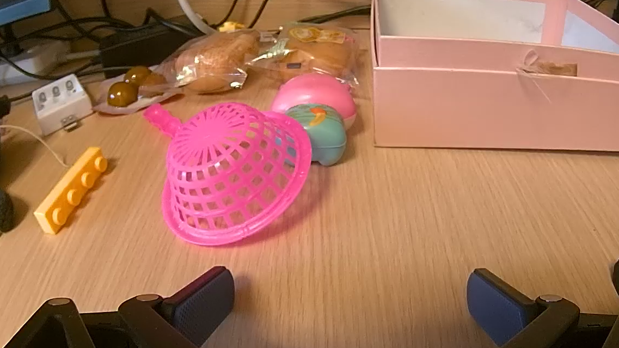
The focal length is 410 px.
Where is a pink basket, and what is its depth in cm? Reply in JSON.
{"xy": [235, 178], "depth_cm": 16.6}
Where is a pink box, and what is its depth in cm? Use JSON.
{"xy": [515, 102], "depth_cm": 22.2}
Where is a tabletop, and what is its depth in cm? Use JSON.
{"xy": [455, 211], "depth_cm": 19.8}
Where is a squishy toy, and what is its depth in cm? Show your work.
Location: (325, 140)
Edges: (306, 104), (339, 160)
Size in pixels = sqrt((339 - 306)^2 + (160 - 104)^2) = 65 px
Real size ≈ 3.5 cm
Distance = focal length * real size / size in pixels = 410 * 3.5 / 65 = 22.1 cm
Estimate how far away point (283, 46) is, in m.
0.282
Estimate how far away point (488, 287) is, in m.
0.122
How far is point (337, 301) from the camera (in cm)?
15.6
